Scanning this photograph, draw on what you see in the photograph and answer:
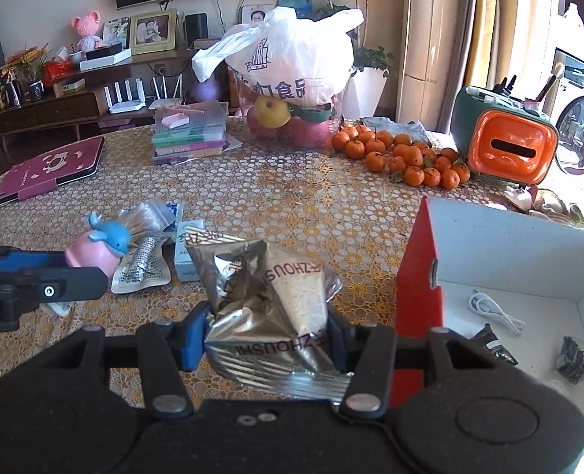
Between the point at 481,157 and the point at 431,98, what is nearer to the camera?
the point at 481,157

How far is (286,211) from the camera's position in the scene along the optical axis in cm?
45.0

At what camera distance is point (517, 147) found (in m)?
0.468

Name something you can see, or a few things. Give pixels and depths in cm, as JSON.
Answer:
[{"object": "snack bag", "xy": [271, 310], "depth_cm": 11.7}, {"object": "desk", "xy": [297, 205], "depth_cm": 46.3}, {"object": "red box", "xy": [418, 284], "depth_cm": 25.8}]

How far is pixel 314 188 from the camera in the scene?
19.52 inches

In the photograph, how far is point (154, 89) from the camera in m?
1.791

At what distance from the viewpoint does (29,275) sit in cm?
11.3

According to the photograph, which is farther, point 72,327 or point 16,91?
point 16,91

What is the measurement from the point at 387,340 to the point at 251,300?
0.187 ft

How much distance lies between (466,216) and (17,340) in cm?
50.6

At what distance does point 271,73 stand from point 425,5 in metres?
1.302

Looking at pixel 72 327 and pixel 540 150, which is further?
pixel 540 150

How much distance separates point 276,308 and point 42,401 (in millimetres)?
84

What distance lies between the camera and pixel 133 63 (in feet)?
4.941

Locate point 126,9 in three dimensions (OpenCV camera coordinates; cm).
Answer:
(-102.7, -145.7, 151.7)

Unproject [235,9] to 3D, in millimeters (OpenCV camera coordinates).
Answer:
(-310, -1353, 1584)

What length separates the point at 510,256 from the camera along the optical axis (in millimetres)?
305

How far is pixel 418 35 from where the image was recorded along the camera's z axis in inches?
51.98
